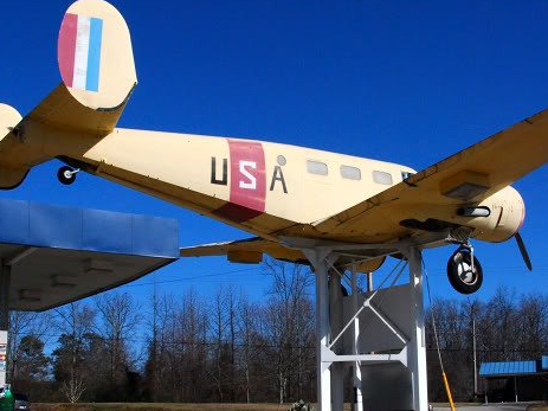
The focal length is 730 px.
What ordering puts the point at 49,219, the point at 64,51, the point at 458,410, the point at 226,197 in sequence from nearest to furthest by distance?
the point at 64,51, the point at 226,197, the point at 49,219, the point at 458,410

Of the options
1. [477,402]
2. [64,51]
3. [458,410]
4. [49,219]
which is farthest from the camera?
[477,402]

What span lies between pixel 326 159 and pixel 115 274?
7702mm

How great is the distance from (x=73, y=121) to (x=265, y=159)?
12.7ft

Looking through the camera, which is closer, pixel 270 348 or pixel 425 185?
pixel 425 185

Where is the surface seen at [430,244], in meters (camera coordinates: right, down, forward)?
(3.27, 0.82, 15.17)

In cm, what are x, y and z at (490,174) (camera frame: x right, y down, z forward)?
(392, -56, 1312)

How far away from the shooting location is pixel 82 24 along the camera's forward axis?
1185 cm

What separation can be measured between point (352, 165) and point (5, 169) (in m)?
6.75

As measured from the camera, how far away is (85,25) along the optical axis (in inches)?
467

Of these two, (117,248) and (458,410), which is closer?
(117,248)

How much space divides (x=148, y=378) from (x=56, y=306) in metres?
53.4

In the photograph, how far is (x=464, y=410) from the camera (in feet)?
168

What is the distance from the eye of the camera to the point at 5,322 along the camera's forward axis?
17795mm

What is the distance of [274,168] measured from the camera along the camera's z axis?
564 inches

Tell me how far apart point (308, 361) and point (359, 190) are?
205 feet

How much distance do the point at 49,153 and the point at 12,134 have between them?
734 millimetres

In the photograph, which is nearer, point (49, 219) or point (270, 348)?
point (49, 219)

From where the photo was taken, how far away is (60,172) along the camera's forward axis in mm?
12206

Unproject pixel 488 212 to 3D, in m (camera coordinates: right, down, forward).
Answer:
(4.37, 0.14, 14.77)

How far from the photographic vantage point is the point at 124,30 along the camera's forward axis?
40.3 feet

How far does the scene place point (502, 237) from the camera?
52.2 feet

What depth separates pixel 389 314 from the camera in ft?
51.7
